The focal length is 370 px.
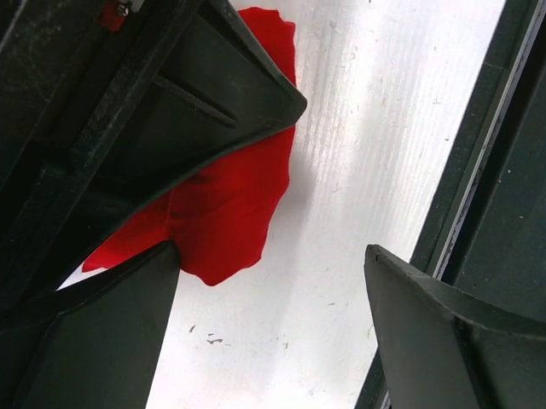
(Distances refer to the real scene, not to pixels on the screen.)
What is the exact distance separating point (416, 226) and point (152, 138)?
6.25 inches

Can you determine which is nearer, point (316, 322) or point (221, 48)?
point (221, 48)

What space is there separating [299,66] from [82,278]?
0.144m

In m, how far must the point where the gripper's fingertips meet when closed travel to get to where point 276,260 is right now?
0.055

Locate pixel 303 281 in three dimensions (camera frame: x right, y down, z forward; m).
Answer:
(0.018, 0.044, 0.211)

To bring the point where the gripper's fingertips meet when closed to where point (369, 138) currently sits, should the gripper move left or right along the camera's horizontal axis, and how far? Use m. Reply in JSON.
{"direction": "right", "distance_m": 0.050}

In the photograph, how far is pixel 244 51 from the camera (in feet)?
0.365

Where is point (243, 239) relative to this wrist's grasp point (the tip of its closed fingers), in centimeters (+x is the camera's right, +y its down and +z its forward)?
(-1.1, -0.4, 0.8)

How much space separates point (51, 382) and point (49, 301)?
22mm

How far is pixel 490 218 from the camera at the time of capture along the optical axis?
21.9cm

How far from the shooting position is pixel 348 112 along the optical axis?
0.584 feet

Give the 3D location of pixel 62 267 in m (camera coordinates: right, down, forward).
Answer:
(-0.058, 0.018, 0.102)

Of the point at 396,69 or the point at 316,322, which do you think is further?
the point at 316,322

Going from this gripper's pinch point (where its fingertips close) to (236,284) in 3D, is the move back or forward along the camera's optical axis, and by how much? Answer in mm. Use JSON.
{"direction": "forward", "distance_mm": 55}

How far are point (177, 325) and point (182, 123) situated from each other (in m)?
0.134

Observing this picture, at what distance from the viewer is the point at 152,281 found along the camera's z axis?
0.120m

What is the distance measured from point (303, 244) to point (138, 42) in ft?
0.463

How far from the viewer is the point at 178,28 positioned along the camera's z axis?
0.083m

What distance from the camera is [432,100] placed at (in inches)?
7.22

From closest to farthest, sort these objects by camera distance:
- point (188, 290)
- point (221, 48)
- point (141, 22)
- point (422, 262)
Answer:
point (141, 22) → point (221, 48) → point (188, 290) → point (422, 262)

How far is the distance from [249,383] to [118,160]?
7.21 inches

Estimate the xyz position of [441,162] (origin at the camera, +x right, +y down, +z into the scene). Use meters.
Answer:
(0.092, -0.023, 0.197)

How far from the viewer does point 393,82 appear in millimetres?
176

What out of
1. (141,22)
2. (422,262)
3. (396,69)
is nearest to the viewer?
(141,22)

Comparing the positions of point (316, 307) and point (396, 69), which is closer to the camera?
point (396, 69)

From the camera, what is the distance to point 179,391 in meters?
0.226

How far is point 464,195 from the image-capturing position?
21.2 centimetres
